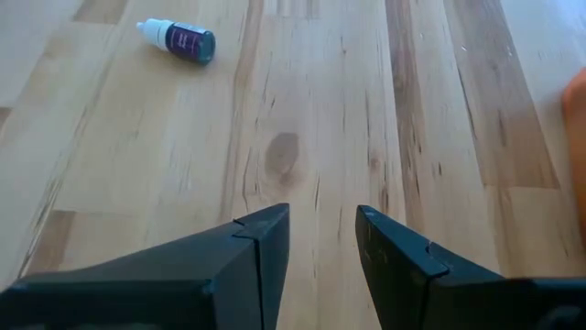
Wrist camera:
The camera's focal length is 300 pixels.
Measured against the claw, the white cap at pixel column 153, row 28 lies left.
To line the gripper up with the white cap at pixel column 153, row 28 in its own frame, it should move 4 inches to the left and 3 inches up.
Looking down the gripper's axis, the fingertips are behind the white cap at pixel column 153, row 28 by 4 inches.
